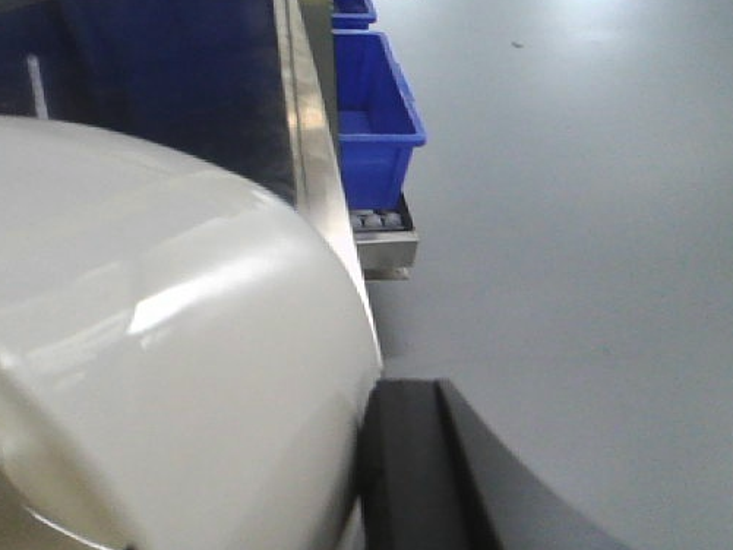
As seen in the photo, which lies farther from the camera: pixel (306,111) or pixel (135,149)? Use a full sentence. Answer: Depth comparison of pixel (306,111) and pixel (135,149): the farther is pixel (306,111).
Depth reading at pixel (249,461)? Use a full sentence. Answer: The range from the camera to pixel (249,461) is 8.5 cm.
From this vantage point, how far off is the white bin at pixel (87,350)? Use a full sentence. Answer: The z-distance from the camera to the white bin at pixel (87,350) is 7.0 cm.
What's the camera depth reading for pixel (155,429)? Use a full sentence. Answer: The distance between the lens and pixel (155,429) is 7.3 cm.
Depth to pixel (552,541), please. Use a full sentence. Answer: The depth of pixel (552,541) is 7.6 cm.
